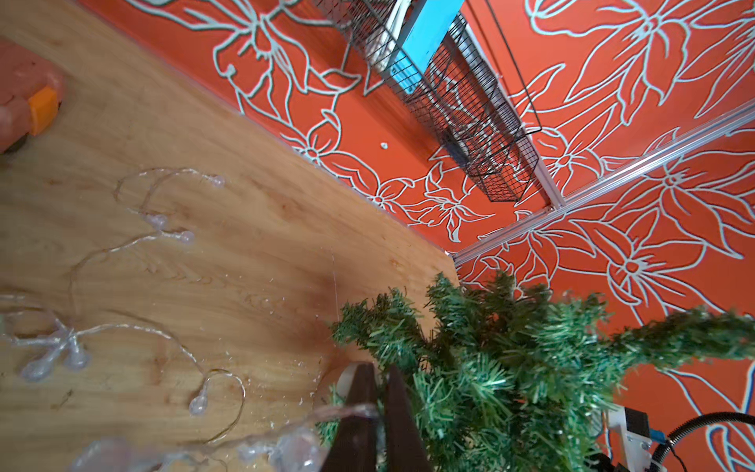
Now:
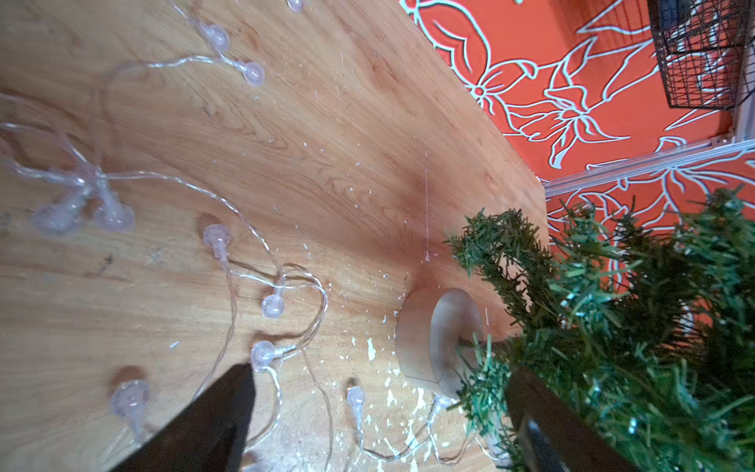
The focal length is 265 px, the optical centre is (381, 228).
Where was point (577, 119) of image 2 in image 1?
[455, 208]
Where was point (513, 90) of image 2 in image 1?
[402, 196]
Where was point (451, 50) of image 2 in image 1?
[349, 177]
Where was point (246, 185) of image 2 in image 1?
[178, 316]
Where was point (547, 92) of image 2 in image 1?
[427, 194]
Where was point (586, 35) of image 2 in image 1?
[435, 161]
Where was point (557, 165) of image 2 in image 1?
[456, 240]
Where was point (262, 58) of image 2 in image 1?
[193, 223]
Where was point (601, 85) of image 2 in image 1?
[459, 186]
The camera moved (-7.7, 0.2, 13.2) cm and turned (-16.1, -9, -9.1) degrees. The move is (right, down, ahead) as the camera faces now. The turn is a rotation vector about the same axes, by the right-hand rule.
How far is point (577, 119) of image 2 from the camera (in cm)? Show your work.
In image 1: (455, 208)
Lens distortion: small
Corrected for the turn = (455, 208) rotated by (16.1, 9, 9.1) degrees = (517, 143)
Disparity in x = 517 - 577 = -60 px
Pixels from centre = 517 - 381 = 136 px
Depth = (focal length · move right - pixels from centre · move ahead) / disparity = (265 · (-7.7) - 136 · 13.2) / (-60) = (-2040.5 - 1795.2) / (-60) = -3835.7 / (-60) = 63.9 cm
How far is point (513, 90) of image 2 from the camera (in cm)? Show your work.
In image 1: (402, 196)
Lens distortion: small, but non-square pixels can throw off triangulation
Estimated depth ≈ 58.0 cm
